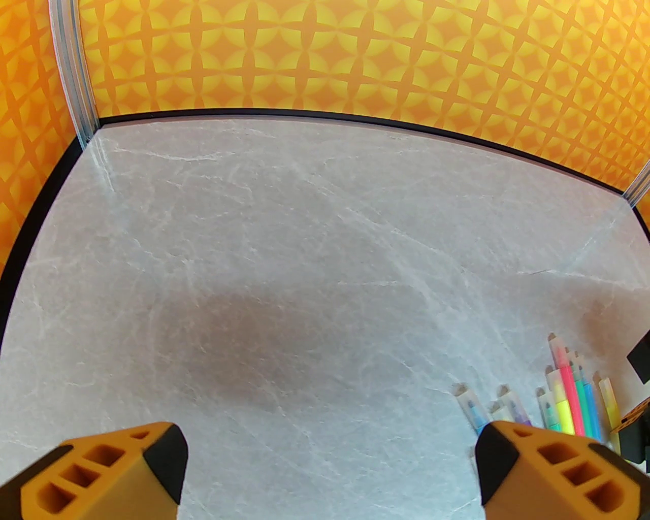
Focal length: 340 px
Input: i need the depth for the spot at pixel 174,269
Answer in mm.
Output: 298 millimeters
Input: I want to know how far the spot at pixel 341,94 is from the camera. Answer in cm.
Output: 45.0 centimeters
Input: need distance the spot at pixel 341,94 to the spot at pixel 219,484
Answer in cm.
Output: 49.6 centimeters
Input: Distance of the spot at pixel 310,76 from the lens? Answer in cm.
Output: 42.3 centimeters
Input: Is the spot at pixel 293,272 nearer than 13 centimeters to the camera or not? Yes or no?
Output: no
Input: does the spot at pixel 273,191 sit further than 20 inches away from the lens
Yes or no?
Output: no
